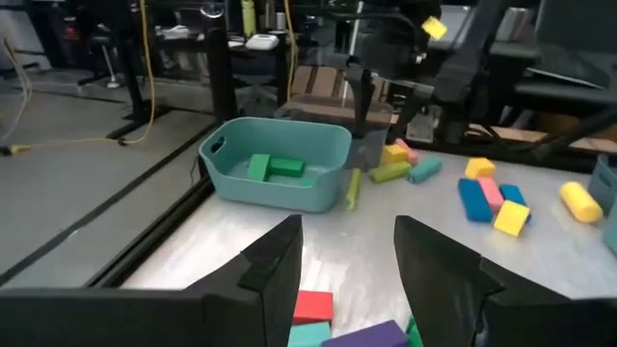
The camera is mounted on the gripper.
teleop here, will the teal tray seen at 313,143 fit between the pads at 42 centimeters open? Yes.
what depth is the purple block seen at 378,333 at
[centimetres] 27.2 centimeters.
